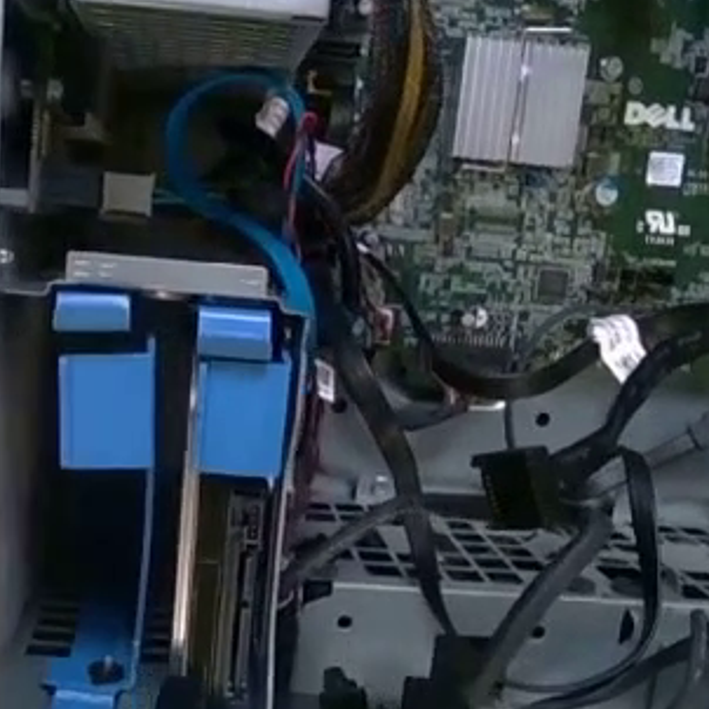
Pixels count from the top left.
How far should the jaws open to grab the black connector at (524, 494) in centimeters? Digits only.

1.3

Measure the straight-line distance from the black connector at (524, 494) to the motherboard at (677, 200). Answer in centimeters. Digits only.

22.9

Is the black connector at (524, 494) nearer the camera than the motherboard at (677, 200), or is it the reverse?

black connector

